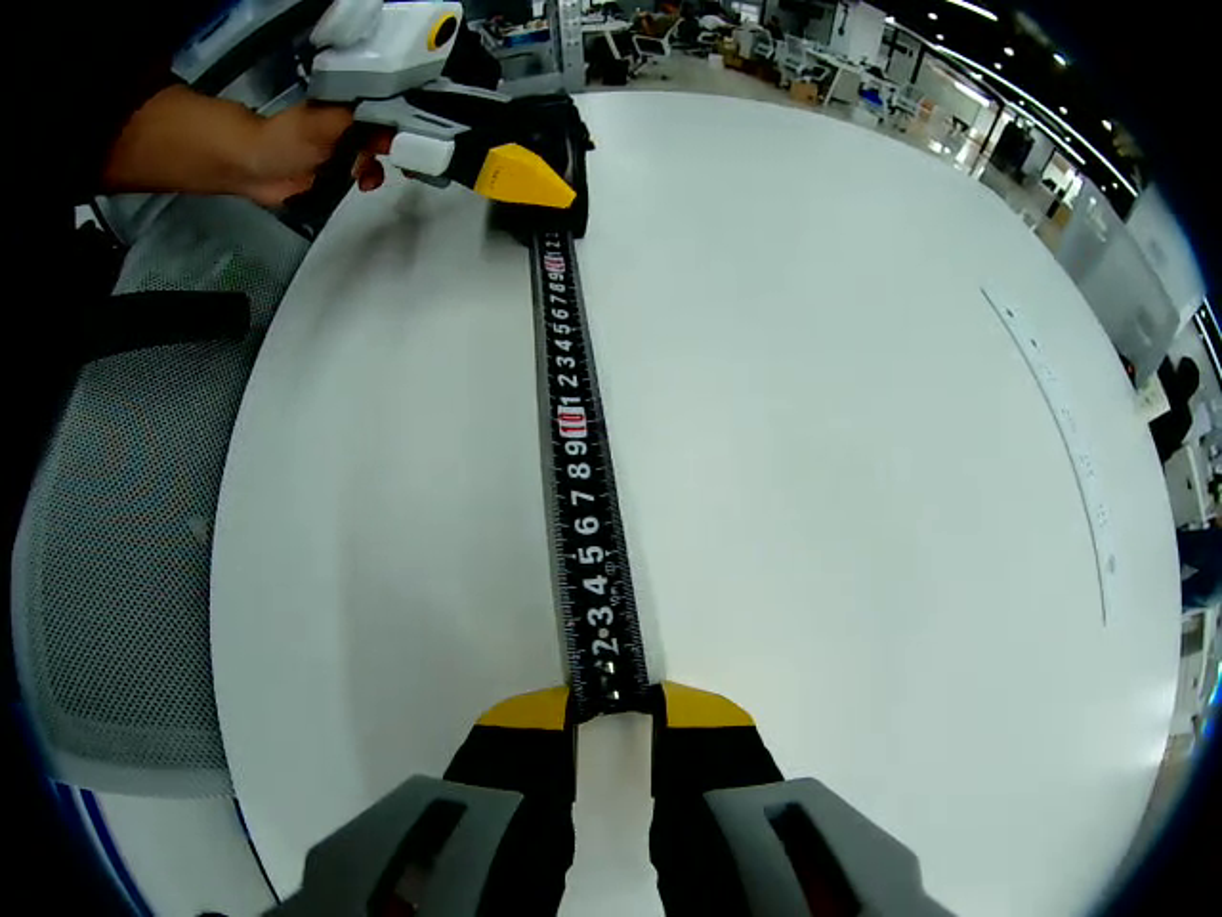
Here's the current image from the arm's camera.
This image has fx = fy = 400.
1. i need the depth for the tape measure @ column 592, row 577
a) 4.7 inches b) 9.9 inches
a
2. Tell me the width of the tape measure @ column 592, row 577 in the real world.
0.9 inches
